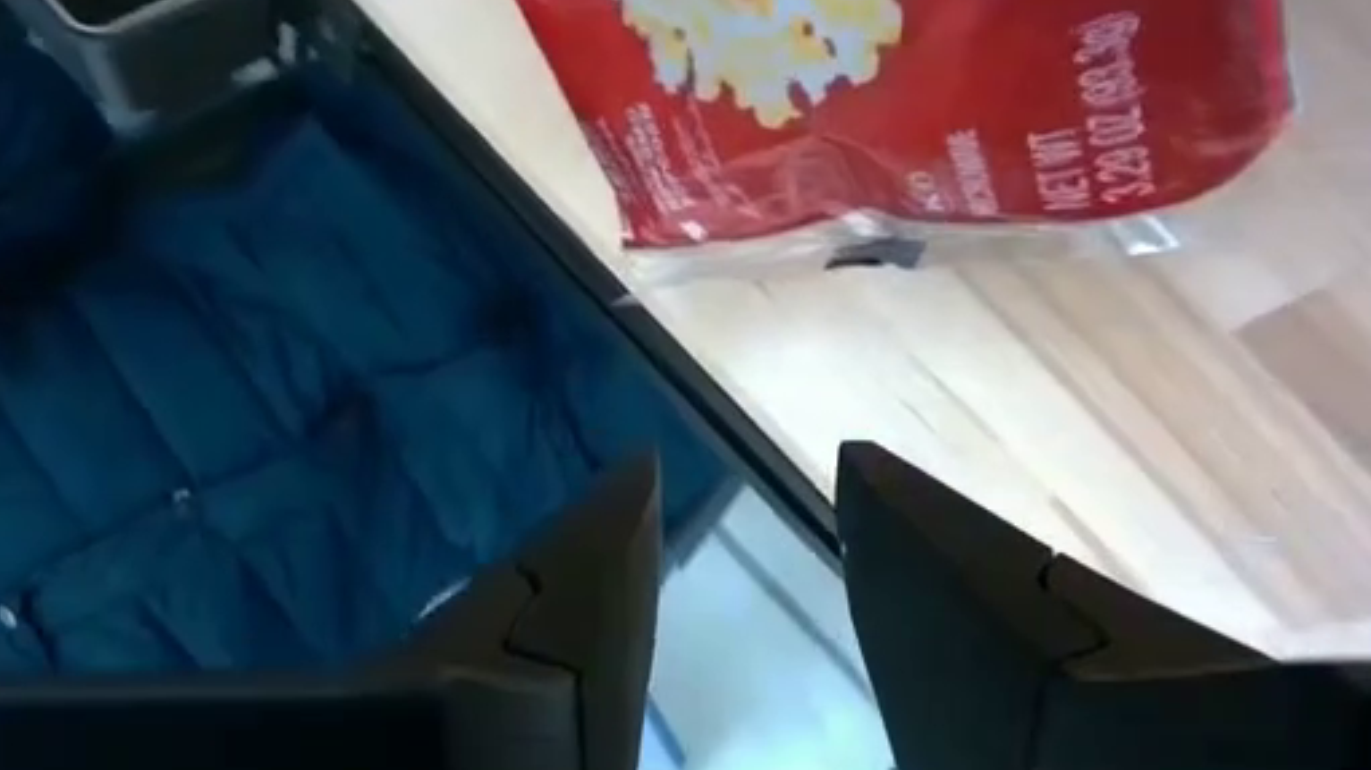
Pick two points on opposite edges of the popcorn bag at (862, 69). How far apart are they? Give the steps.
Real size ~ 9.3 cm
Endpoints: (556, 69), (1286, 69)
Size in pixels = 1286 - 556 = 730 px
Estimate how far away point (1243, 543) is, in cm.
12.8
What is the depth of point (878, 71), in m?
0.097
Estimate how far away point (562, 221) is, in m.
0.198
